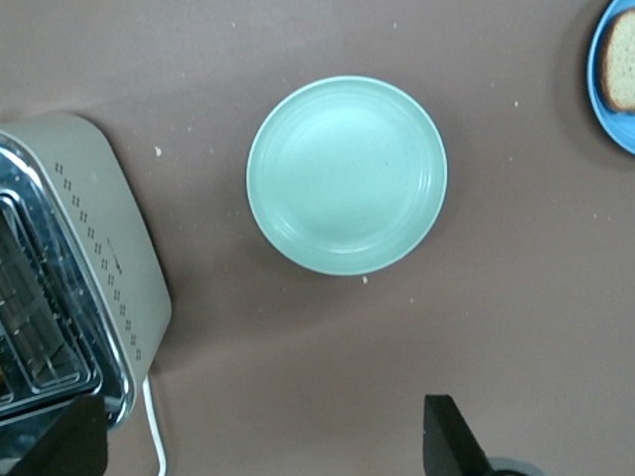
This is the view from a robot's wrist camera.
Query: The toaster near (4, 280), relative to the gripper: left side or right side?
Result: left
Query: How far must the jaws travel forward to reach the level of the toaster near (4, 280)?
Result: 22.6 centimeters
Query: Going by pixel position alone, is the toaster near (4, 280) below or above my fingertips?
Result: above
